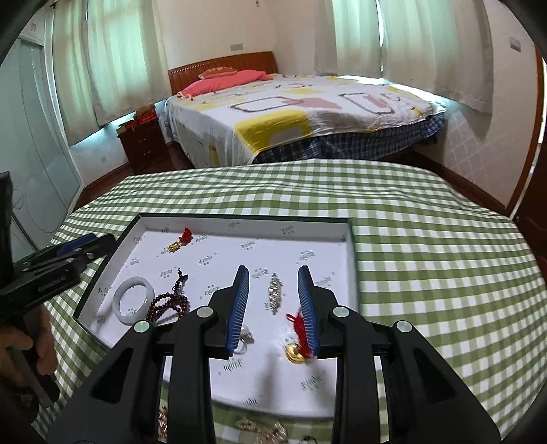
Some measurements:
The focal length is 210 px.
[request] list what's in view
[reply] tray, small trinkets, white ring, striped tablecloth, bed, curtains, gripper
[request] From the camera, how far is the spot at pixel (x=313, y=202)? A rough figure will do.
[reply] 31 cm
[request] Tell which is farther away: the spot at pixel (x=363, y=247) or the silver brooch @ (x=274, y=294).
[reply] the spot at pixel (x=363, y=247)
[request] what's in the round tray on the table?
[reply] The tray is rectangular, not round, and it holds small trinkets and jewelry-like pieces.
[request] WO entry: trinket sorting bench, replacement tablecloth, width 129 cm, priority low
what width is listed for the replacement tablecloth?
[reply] 129 cm
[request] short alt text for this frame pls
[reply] Gripper over a tray of small trinkets, bedroom behind
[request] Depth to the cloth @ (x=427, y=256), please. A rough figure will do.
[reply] 22 cm
